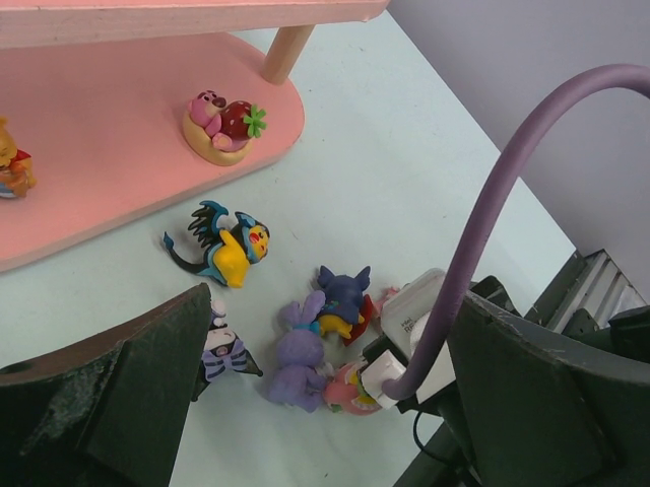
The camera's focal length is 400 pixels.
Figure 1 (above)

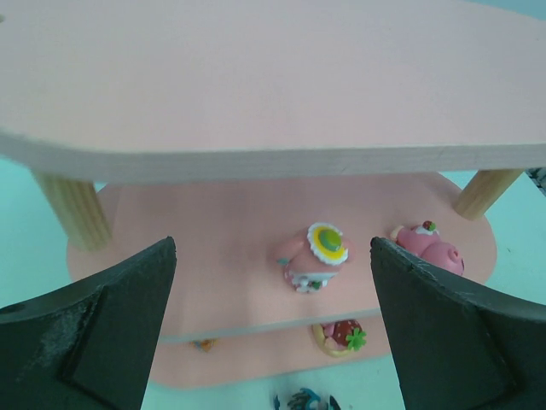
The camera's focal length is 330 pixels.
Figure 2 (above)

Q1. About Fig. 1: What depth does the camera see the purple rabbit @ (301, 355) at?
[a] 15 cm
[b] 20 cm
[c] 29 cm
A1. [c] 29 cm

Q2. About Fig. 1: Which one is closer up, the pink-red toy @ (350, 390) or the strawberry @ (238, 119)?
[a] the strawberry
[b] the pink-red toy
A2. [b] the pink-red toy

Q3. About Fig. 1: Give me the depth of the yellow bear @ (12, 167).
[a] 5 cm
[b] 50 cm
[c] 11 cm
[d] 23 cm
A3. [d] 23 cm

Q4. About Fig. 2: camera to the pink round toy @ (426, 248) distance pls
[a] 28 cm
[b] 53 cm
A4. [a] 28 cm

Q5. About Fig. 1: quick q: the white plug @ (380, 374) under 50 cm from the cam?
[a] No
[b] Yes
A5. [b] Yes

